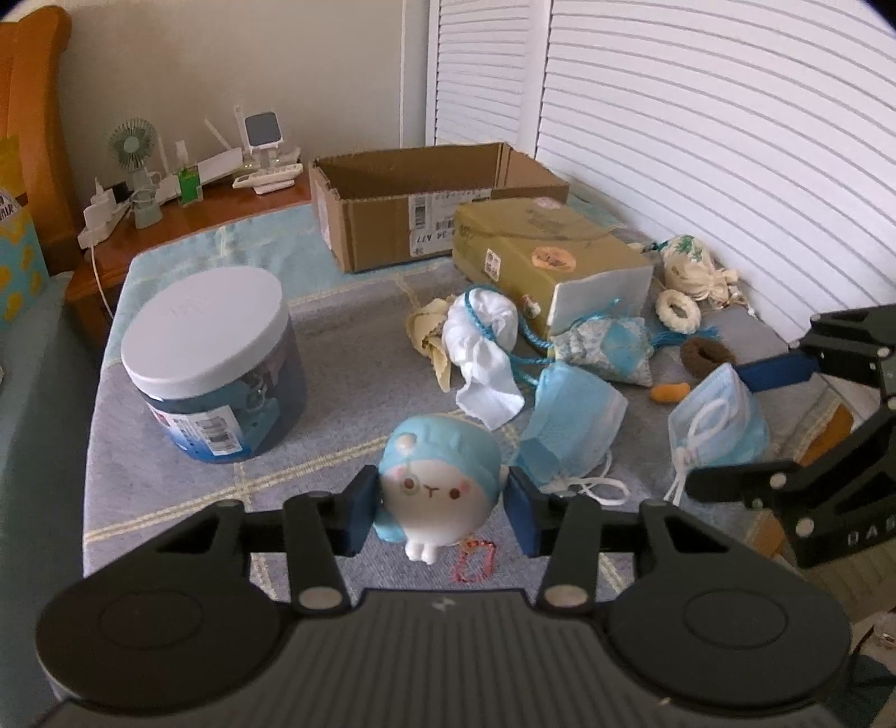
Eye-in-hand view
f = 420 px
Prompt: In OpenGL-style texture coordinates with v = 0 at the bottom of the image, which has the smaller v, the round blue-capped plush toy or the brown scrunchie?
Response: The round blue-capped plush toy.

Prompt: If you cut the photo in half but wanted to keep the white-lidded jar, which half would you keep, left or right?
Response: Left.

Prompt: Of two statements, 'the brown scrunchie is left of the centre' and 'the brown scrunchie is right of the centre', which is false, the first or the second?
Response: The first.

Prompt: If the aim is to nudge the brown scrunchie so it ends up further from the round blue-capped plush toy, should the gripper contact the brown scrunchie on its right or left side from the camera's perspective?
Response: Left.

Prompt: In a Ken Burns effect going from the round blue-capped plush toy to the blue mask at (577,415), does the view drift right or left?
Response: Right.

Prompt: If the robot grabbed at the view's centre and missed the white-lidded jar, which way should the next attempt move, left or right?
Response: Left.

